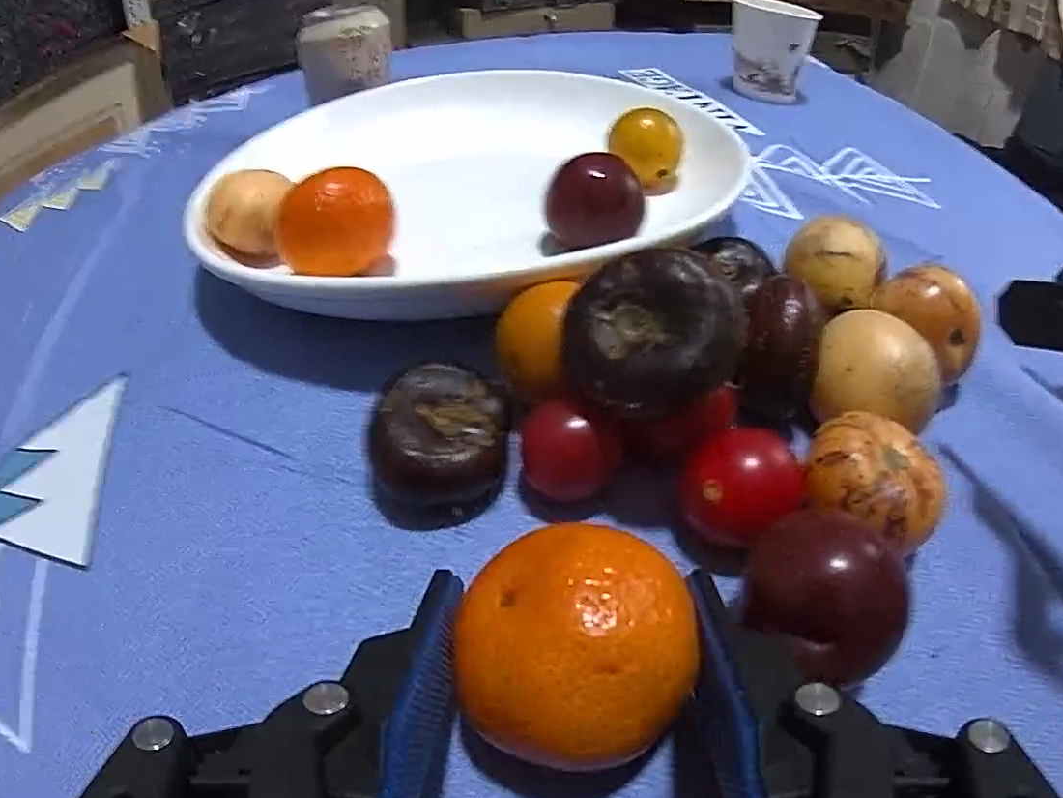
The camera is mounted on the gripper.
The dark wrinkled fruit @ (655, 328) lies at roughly 127 millimetres from the camera.
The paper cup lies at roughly 359 millimetres from the camera.
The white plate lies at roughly 299 millimetres from the camera.
